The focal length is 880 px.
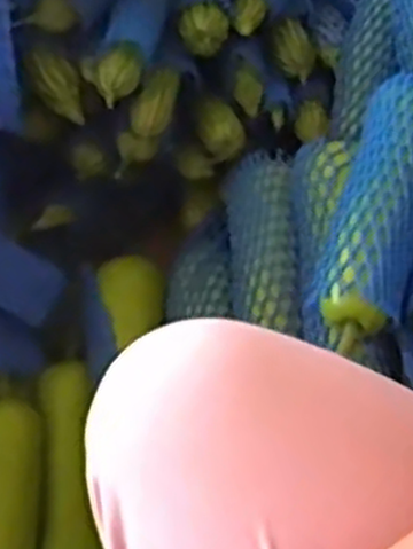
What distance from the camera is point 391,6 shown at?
2.726 feet

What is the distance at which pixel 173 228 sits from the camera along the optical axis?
3.066 ft

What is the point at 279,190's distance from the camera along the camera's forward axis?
0.799m

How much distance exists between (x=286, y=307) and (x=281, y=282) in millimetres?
22

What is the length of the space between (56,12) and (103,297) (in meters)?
0.258

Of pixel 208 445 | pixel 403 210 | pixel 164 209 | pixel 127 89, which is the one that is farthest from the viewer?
pixel 164 209

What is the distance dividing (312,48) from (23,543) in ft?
1.746

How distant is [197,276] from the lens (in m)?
0.816

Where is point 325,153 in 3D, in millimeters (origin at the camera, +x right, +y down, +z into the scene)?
(102, -105, 752)

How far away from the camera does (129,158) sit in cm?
84.4

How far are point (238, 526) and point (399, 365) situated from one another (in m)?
0.281

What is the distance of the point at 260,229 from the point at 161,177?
172mm

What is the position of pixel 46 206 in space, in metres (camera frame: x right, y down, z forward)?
(-0.157, -0.068, 0.903)

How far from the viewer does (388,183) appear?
669 millimetres

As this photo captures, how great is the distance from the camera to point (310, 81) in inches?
34.34

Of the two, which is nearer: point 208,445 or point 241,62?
point 208,445

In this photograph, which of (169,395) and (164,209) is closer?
(169,395)

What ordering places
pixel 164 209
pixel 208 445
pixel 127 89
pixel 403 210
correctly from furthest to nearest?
pixel 164 209 > pixel 127 89 > pixel 403 210 > pixel 208 445

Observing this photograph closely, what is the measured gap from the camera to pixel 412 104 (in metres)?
0.700

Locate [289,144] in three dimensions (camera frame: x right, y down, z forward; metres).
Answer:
(0.084, -0.132, 0.887)

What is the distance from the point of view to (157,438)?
445 mm

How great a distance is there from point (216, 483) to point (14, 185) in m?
0.516

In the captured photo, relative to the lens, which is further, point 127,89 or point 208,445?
point 127,89
